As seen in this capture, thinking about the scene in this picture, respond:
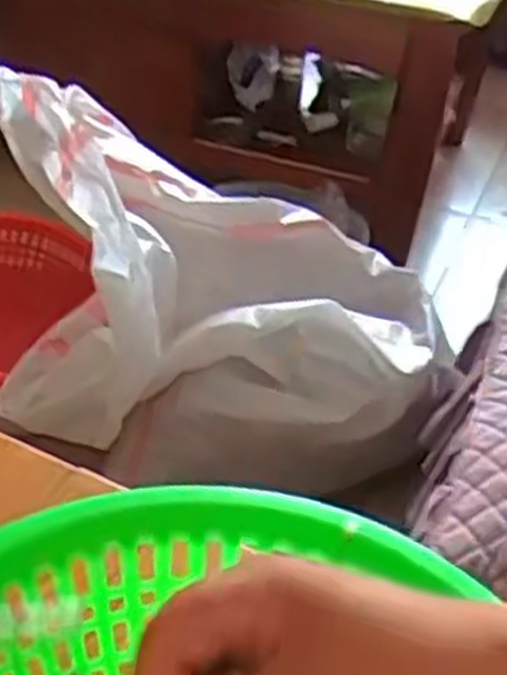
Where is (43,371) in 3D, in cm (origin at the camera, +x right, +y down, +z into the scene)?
(-27.8, 4.6, 124.6)

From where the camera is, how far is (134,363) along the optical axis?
1227 mm

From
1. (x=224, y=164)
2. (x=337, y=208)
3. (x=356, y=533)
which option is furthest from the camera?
(x=224, y=164)

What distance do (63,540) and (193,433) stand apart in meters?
0.741

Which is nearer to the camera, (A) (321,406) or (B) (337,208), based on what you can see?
(A) (321,406)

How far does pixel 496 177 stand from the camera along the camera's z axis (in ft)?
7.159

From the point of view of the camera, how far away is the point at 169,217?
1.267 meters

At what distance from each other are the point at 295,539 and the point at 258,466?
748mm

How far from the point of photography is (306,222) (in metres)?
1.330

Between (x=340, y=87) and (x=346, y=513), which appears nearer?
(x=346, y=513)

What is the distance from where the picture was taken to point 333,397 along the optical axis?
3.869 feet

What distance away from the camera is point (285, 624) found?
303mm

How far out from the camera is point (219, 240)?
1298 millimetres

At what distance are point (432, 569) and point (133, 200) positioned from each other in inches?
34.74

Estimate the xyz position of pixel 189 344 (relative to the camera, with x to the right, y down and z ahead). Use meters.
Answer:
(-0.082, 0.010, 1.213)

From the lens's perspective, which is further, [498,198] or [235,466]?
[498,198]

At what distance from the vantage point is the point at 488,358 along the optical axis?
0.994 metres

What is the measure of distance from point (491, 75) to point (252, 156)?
3.464 ft

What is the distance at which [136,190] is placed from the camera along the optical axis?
123.9cm

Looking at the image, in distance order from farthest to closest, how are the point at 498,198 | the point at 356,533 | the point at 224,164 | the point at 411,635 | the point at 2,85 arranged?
1. the point at 498,198
2. the point at 224,164
3. the point at 2,85
4. the point at 356,533
5. the point at 411,635

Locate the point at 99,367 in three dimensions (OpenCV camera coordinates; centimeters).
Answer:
(-20.2, 4.0, 124.4)

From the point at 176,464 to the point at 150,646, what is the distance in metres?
0.870

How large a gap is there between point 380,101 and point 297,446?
912mm
